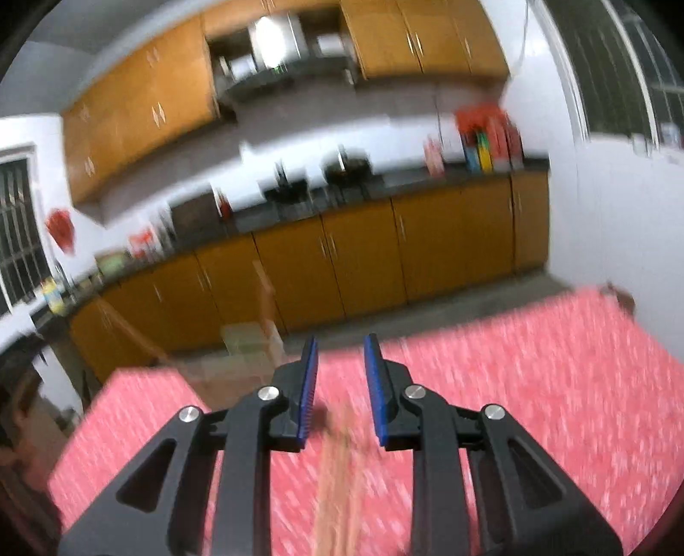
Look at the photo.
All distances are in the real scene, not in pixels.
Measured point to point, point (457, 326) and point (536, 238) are 0.89m apart.
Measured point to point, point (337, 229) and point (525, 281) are 1.37m apart.
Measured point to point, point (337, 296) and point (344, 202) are 0.53m apart.
